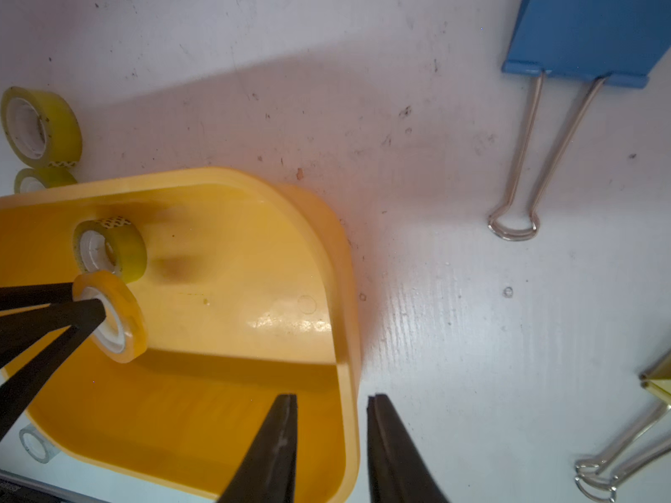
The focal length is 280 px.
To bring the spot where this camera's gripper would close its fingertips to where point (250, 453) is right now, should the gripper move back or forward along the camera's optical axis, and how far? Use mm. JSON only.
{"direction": "back", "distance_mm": 25}

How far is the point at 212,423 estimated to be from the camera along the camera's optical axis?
0.201m

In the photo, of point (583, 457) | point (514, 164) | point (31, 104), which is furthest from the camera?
point (31, 104)

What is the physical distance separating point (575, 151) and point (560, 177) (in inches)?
0.43

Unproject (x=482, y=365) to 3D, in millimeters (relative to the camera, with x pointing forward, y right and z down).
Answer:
(163, 86, 62)

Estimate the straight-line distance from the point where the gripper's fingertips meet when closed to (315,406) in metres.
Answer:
0.112

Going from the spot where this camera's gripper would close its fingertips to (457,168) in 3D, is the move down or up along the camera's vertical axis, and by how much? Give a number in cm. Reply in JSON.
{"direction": "up", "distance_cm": 8.9}

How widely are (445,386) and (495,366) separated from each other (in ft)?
0.104

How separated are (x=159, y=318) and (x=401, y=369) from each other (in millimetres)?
190

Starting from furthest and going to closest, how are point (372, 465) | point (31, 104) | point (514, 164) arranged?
1. point (31, 104)
2. point (514, 164)
3. point (372, 465)

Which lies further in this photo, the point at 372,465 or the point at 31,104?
the point at 31,104

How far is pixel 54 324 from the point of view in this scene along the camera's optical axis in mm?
153

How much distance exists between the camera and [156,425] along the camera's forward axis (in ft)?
0.675

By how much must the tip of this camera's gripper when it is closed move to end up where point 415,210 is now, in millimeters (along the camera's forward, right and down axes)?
(55, 41, -71)

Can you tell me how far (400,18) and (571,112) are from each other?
3.38 inches

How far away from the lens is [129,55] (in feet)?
0.579

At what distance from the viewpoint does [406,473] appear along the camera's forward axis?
63 mm

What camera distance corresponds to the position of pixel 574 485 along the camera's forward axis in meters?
0.166

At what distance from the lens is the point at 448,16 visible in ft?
0.408

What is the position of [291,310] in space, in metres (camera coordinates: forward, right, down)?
(0.189, -0.029, 0.037)

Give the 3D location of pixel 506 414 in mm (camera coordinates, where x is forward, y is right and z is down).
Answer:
(167, 102, 91)

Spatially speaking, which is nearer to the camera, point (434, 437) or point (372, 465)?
point (372, 465)

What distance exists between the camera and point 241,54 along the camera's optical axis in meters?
0.156

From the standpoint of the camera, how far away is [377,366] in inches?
7.22

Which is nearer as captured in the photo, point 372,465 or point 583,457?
point 372,465

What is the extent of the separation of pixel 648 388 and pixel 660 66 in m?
0.135

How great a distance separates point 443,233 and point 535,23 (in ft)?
0.283
